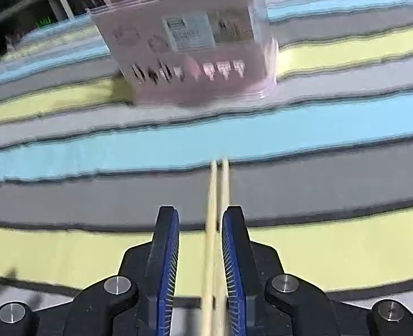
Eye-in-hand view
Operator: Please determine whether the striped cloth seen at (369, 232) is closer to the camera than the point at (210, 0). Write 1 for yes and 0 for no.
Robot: 1
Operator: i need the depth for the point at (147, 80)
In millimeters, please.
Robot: 318 millimeters
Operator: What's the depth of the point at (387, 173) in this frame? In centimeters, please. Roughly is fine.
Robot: 21 centimeters
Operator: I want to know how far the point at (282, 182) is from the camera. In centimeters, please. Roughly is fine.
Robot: 23 centimeters
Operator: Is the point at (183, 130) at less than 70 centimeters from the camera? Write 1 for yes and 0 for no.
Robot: 1
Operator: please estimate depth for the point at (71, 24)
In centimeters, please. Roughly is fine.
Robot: 62 centimeters
